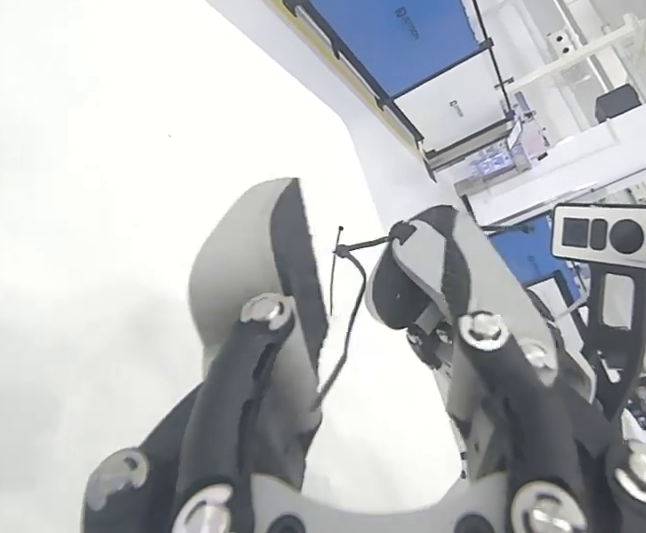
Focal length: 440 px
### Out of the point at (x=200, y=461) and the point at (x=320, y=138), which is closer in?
The point at (x=200, y=461).

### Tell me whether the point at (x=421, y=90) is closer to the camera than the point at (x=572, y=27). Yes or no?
Yes.

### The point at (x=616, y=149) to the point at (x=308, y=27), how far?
2.17 m.

